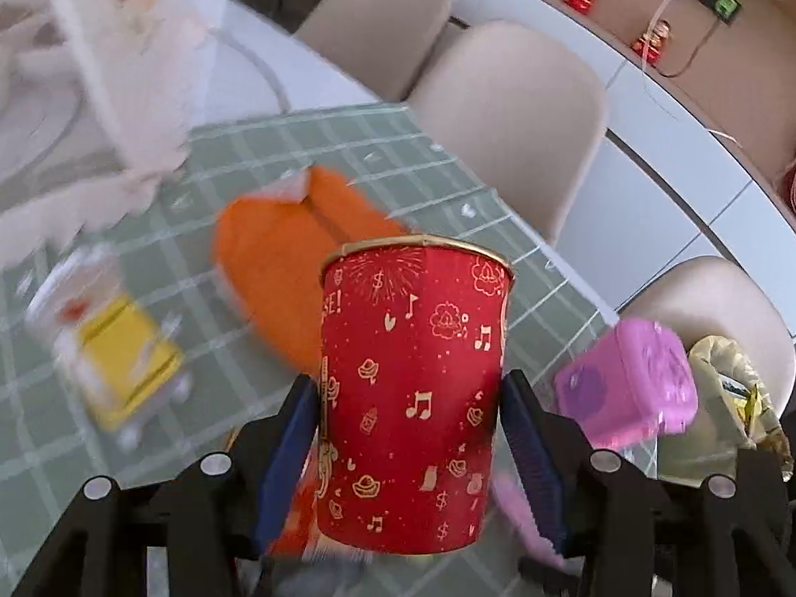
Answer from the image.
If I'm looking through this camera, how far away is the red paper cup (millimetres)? roughly 102 mm
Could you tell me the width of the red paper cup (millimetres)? roughly 48 mm
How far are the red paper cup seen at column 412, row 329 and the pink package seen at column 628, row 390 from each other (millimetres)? roughly 210 mm
